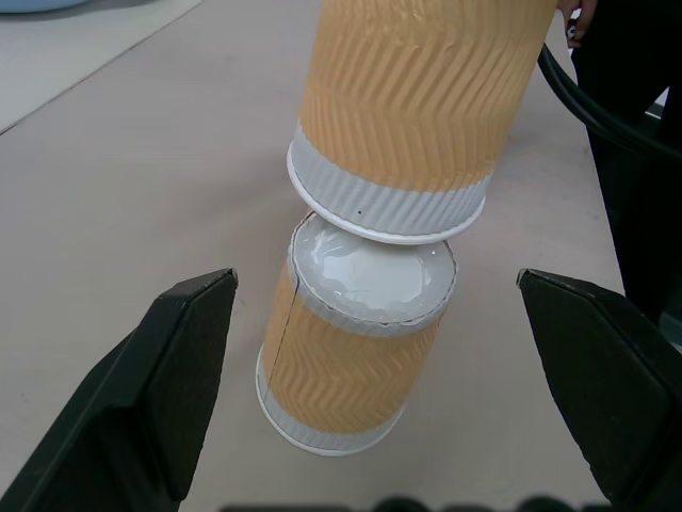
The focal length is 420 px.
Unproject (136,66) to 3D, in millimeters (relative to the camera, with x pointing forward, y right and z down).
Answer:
(318, -155, -145)

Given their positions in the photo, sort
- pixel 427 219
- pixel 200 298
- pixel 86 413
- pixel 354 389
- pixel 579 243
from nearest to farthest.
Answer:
1. pixel 86 413
2. pixel 200 298
3. pixel 427 219
4. pixel 354 389
5. pixel 579 243

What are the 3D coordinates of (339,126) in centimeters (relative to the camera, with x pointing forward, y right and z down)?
(9.5, 0.0, -2.9)

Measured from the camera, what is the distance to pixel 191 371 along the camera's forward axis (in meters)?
0.072

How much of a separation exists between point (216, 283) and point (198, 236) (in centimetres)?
13.8

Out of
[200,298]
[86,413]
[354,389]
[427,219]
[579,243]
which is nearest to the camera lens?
[86,413]

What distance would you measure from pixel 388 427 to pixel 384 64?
0.414 ft

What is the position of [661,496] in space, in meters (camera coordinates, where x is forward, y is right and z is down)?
(0.064, 0.049, 0.037)

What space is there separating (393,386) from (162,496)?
8.2 cm

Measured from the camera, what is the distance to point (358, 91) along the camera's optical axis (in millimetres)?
88

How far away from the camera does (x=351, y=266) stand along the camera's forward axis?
0.116m

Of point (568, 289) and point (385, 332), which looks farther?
point (385, 332)

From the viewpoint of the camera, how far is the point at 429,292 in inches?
4.51

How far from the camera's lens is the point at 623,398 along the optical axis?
0.213 feet

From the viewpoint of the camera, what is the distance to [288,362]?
0.434ft

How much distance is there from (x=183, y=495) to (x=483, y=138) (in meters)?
0.092

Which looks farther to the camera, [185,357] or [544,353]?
[544,353]

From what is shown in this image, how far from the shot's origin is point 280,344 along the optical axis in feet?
0.436

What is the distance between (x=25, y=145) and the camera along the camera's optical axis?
242mm

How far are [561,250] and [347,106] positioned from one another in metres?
0.219

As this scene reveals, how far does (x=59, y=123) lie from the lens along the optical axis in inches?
10.22
